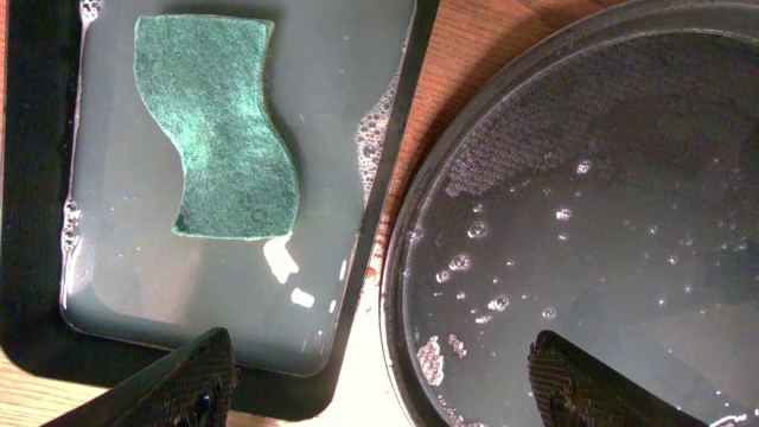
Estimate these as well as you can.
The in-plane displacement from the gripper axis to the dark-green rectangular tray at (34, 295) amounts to 0.201 m to the left and 0.068 m down.
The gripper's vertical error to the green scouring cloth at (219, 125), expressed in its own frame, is 0.026 m up.
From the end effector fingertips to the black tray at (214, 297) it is 0.185 m.
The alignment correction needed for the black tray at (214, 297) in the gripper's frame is 0.107 m to the left and 0.083 m down.
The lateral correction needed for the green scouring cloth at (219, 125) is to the left.
